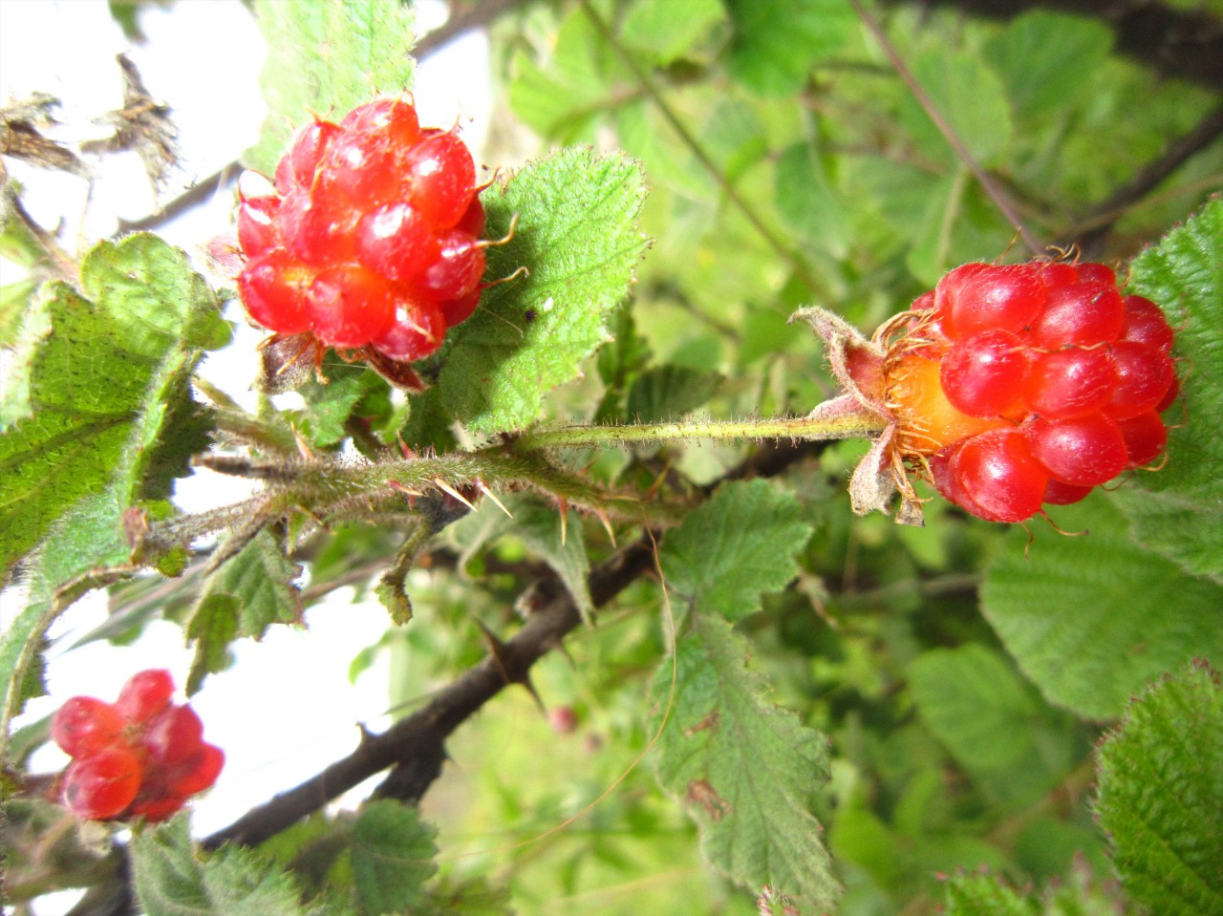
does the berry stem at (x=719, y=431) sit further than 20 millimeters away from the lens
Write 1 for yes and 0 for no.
1
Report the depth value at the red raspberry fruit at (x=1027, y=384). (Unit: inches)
Maybe 2.0 inches.
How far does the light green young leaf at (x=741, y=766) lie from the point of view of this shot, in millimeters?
66 millimeters or so.
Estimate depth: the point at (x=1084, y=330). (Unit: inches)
Roughly 1.9 inches from the viewpoint.
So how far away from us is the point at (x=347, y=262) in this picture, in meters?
It's roughly 0.050 meters from the lens.
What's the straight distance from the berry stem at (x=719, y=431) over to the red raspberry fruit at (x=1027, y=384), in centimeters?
Looks like 1.5 centimeters.
